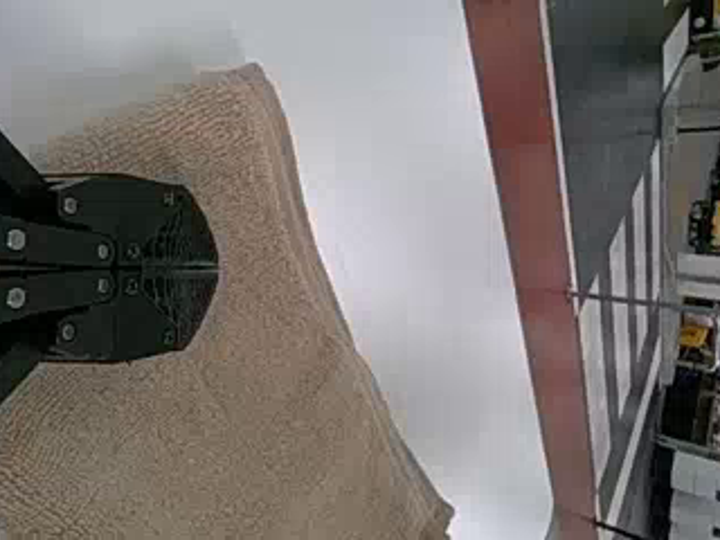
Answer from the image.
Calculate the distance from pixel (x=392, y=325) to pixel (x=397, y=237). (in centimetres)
roughly 6.5 centimetres
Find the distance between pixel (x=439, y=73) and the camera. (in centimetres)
About 37.0 centimetres from the camera.
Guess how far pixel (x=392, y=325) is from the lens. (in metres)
The camera is 0.359 metres from pixel (x=392, y=325).
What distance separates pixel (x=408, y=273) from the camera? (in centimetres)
Looks like 36.8 centimetres.
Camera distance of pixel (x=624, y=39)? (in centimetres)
Roughly 396.0 centimetres from the viewpoint.
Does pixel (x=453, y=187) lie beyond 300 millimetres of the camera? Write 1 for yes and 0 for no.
1
